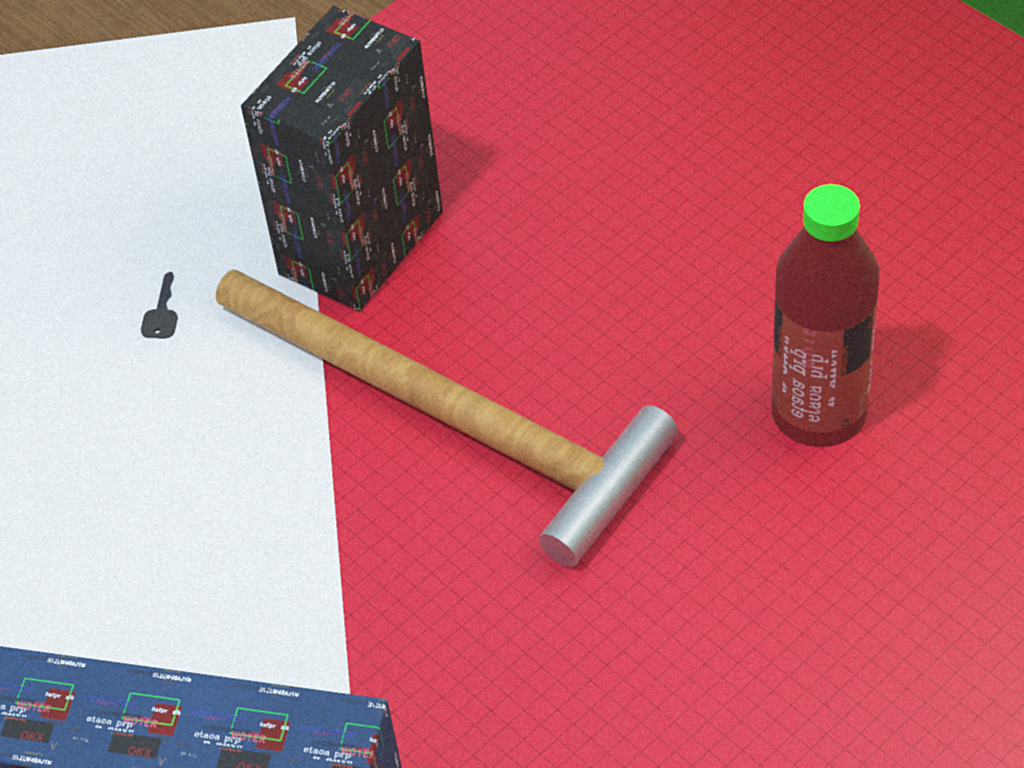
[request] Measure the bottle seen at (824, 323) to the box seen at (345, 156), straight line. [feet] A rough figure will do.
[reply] 1
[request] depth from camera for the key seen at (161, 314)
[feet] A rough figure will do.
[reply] 5
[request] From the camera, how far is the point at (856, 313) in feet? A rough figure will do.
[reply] 4
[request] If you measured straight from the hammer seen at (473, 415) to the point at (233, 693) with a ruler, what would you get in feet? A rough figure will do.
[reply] 1
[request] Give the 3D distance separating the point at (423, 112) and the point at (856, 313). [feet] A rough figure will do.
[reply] 1
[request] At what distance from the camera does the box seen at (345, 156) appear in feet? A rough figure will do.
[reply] 5
